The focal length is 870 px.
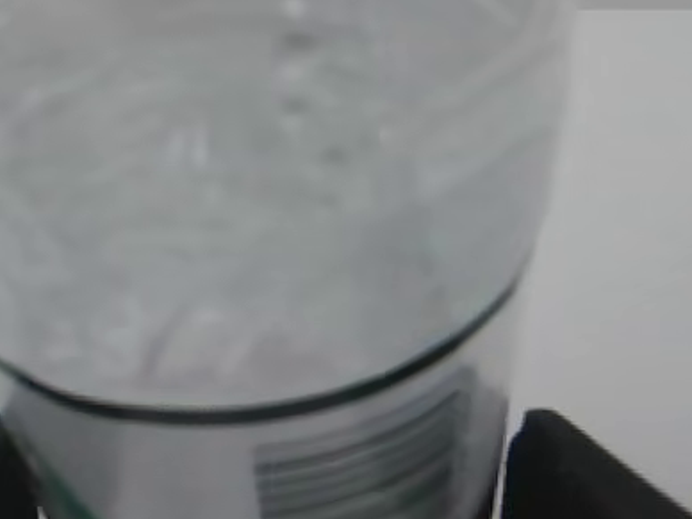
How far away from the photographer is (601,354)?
23.3cm

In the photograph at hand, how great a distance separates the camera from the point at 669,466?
20.7 cm

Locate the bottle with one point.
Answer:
(236, 311)

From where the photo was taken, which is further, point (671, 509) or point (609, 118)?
point (609, 118)

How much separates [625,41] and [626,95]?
4.0 centimetres

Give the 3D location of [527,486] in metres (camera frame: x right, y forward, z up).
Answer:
(0.023, 0.112, -0.028)

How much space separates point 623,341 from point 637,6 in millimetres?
205

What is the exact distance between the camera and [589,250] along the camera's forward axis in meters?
0.26

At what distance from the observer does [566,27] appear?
14.15 inches

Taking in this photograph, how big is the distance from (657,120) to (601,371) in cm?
12.1

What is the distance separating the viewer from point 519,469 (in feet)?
0.38

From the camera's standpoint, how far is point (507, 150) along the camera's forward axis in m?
0.30

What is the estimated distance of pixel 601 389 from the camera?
0.735ft

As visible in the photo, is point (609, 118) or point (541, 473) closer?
point (541, 473)

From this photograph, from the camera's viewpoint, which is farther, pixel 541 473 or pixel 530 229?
pixel 530 229

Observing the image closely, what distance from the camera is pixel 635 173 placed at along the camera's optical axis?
0.952ft

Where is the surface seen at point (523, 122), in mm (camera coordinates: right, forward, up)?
(61, 309, 47)

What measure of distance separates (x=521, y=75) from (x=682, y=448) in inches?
6.37
